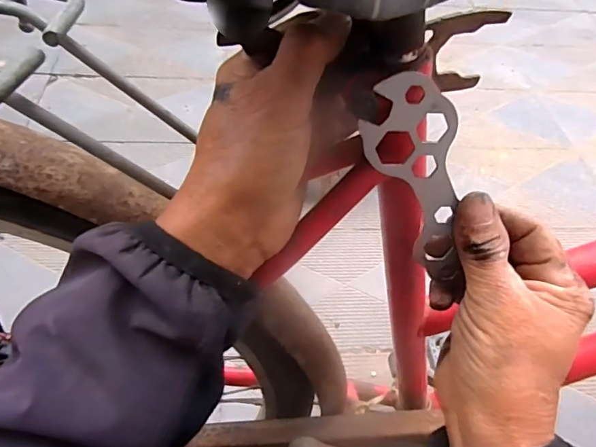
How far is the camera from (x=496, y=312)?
0.226 metres

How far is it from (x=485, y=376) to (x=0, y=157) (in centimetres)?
26.6

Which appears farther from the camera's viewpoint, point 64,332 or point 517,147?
point 517,147

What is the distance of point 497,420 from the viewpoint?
0.735ft

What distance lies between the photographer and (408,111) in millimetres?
218

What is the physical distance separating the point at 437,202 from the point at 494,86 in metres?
1.434

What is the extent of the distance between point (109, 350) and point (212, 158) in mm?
89

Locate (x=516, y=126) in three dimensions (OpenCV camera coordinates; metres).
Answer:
(0.625, -0.279, 1.360)

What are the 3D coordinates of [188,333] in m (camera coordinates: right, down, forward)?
(-0.044, 0.044, 0.190)

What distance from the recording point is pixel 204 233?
0.663 feet

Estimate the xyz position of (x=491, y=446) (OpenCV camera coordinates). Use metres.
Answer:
(0.092, 0.106, 0.226)

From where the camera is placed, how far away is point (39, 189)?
25.0cm

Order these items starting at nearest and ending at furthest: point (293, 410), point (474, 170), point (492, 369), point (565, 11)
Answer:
point (492, 369), point (293, 410), point (474, 170), point (565, 11)

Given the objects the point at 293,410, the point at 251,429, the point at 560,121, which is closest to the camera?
the point at 251,429

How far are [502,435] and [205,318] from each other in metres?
0.150

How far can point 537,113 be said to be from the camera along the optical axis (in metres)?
1.426

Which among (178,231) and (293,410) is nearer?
(178,231)

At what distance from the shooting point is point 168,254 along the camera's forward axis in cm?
19.6

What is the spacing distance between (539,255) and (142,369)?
19.9cm

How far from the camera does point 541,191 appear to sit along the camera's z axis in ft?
3.981

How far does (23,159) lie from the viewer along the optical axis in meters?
0.247

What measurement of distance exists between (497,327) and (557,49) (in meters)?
1.835

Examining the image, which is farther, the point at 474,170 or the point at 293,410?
the point at 474,170
